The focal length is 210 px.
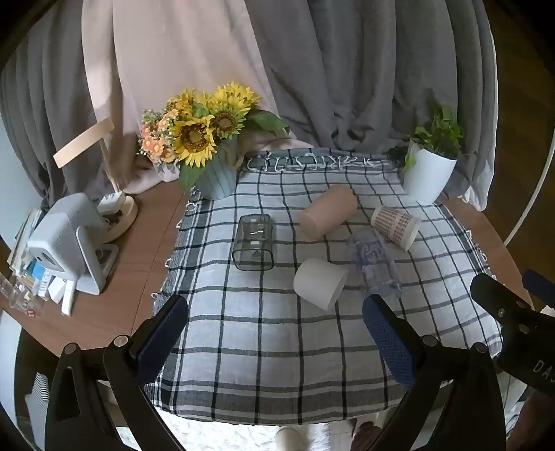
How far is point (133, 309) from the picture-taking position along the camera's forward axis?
1.066 ft

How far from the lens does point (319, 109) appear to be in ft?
1.57

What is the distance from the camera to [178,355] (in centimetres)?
26.8

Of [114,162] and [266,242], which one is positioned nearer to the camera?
[266,242]

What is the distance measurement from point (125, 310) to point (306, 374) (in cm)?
34.6

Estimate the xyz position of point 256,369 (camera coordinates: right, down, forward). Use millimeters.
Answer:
(-25, 188, 256)

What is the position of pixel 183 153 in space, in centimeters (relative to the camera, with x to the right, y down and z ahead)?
(-16.9, -15.3, 34.9)

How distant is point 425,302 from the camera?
0.30m

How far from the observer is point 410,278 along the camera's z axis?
33.6 centimetres

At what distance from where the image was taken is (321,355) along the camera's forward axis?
0.27m

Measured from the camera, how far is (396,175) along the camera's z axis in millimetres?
570

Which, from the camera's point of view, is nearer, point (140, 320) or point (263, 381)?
point (263, 381)

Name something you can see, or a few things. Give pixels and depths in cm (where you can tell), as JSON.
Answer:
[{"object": "clear bluish patterned cup", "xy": [375, 265]}, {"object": "wooden table", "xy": [139, 250], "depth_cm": 43.0}, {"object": "smoky clear square cup", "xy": [255, 243]}, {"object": "checked paper cup", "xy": [397, 227], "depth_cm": 35.9}, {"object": "white cup", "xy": [321, 283], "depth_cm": 28.3}, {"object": "checked cloth", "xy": [264, 333], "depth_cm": 29.5}]

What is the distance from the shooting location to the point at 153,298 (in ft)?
1.12

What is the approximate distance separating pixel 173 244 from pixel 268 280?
0.764 ft

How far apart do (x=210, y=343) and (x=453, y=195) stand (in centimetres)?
74.2

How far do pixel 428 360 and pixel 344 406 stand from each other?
9.63 inches
